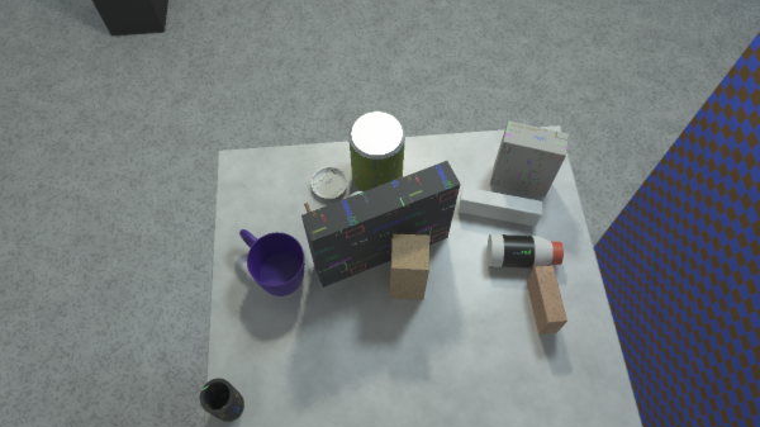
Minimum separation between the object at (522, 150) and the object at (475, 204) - 2.8 centimeters
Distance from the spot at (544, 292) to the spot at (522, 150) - 17.9 centimeters
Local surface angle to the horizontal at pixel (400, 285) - 90°
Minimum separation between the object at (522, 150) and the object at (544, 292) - 12.3 centimeters
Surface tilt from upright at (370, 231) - 0°
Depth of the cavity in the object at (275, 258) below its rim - 5.4 centimeters
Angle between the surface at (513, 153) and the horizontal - 90°
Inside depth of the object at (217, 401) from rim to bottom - 6.2 centimeters
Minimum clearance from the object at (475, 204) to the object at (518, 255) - 2.6 centimeters
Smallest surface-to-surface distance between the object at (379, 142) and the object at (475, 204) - 8.7 centimeters
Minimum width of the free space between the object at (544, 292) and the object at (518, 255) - 1.0 centimeters
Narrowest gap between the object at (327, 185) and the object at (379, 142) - 0.8 centimeters
